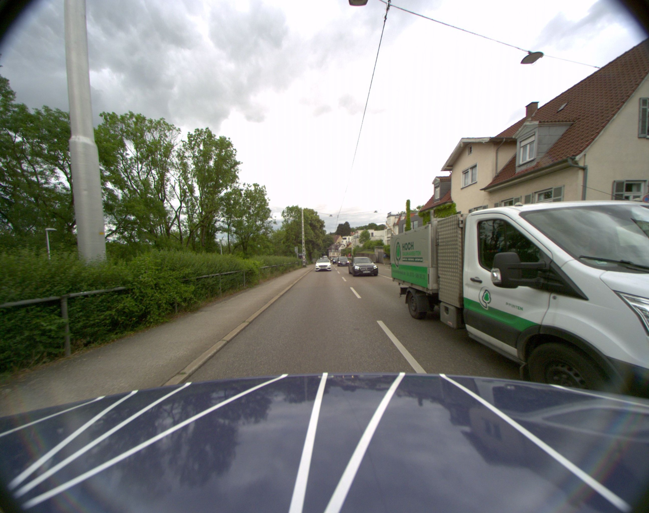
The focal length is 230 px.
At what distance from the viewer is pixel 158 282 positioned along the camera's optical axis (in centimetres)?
534

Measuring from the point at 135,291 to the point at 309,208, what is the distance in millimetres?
58438

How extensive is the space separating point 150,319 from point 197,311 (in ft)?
5.70

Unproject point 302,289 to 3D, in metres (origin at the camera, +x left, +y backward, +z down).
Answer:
(1.20, -11.91, 1.59)

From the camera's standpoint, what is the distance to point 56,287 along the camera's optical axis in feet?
11.7

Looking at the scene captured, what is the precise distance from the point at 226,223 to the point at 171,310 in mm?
36141

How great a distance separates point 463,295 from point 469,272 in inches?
14.2

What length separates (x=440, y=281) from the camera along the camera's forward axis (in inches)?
128

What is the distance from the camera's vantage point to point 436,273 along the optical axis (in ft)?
13.7

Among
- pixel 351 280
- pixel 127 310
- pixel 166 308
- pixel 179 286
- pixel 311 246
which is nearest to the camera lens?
pixel 127 310

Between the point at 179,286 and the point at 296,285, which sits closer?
the point at 179,286

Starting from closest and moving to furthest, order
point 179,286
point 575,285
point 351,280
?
point 575,285 → point 179,286 → point 351,280

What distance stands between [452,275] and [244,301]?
23.8 ft

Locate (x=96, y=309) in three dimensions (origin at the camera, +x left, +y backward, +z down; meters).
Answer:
(3.98, -3.96, 0.88)

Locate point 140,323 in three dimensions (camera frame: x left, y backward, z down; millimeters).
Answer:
(4042, -4961, 1387)

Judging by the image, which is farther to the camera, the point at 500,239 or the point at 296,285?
the point at 296,285

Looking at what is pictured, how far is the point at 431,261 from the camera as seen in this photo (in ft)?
14.4

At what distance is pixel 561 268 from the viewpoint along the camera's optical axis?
3093 millimetres

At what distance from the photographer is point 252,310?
715cm

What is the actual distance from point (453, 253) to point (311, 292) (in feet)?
26.0

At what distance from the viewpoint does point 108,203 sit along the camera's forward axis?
19.3 m

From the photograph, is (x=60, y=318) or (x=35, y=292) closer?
(x=35, y=292)

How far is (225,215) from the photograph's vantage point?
3787cm
